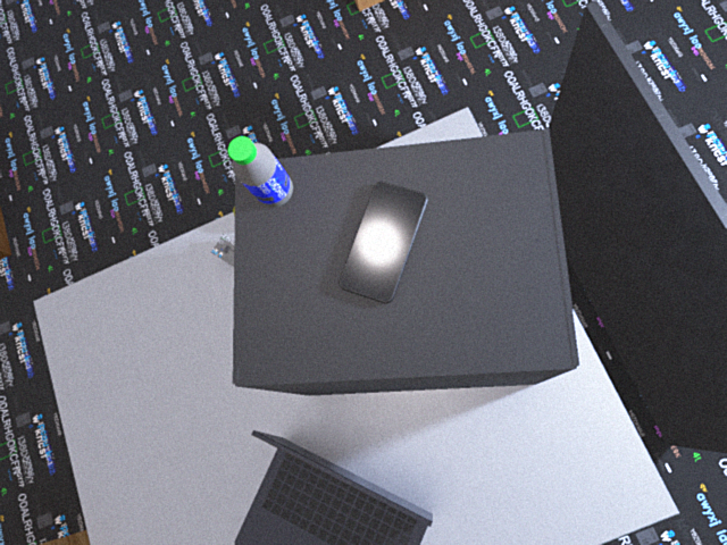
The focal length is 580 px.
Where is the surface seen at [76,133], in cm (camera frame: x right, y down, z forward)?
(-108.6, -52.7, 219.7)

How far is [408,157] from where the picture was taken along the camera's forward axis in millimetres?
779

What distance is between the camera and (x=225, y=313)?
1.173m

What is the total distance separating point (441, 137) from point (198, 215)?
1125 millimetres

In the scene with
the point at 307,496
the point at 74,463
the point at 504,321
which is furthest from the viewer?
the point at 74,463

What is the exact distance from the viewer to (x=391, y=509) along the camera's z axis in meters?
1.023

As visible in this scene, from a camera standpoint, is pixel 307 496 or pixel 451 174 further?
pixel 307 496

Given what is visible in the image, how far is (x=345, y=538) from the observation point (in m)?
1.023

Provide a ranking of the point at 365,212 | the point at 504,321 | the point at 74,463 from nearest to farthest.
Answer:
1. the point at 504,321
2. the point at 365,212
3. the point at 74,463

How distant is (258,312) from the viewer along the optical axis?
0.761 meters

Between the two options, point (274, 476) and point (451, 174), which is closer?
point (451, 174)

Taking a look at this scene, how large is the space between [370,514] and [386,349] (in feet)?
1.480

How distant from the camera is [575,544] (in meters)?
0.976

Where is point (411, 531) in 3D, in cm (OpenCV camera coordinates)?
(8.4, 45.1, 100.9)

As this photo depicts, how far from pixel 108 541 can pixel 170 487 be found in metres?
0.154

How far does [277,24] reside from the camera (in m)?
2.169

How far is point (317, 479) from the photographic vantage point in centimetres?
105.6

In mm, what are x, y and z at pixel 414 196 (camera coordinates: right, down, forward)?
(66, -98, 756)

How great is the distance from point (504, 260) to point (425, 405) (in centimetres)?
43.5

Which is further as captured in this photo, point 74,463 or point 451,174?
point 74,463

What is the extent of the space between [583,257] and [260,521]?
1.119 metres

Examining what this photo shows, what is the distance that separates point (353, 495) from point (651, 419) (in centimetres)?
103.6

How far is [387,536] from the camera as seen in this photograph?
101.4cm
